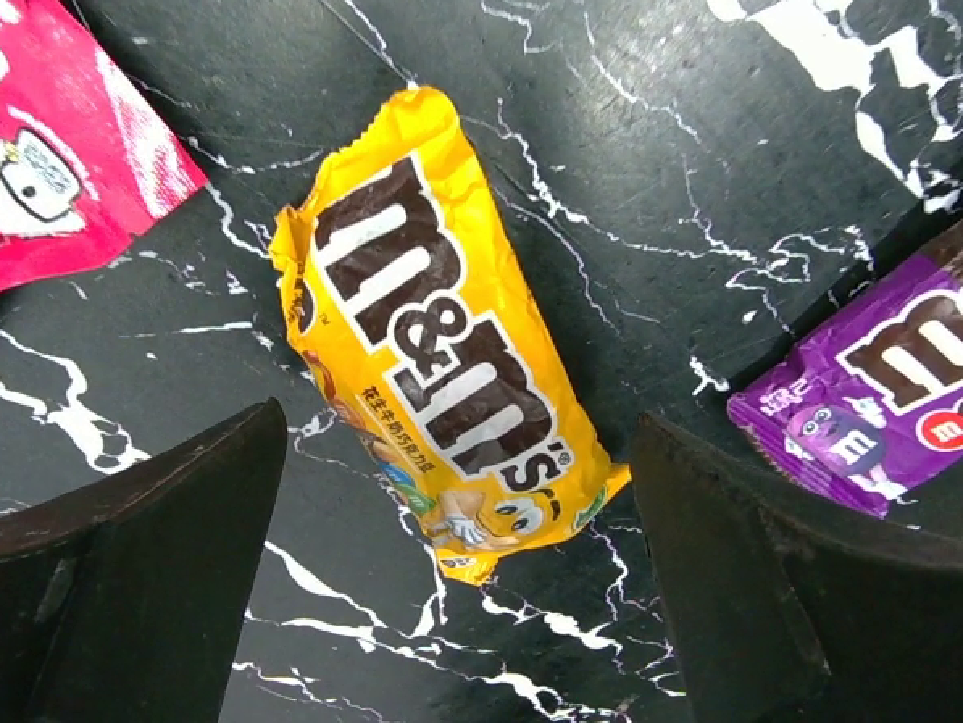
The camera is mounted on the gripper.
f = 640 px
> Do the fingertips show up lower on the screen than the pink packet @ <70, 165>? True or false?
true
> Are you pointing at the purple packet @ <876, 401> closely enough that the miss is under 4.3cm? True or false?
false
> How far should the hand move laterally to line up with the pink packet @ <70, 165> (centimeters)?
7.3cm to the left
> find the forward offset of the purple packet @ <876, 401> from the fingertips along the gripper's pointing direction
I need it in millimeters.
approx. 9mm
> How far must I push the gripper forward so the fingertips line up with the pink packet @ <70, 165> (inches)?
approx. 0.8in
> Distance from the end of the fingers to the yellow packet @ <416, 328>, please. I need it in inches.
approx. 1.1in
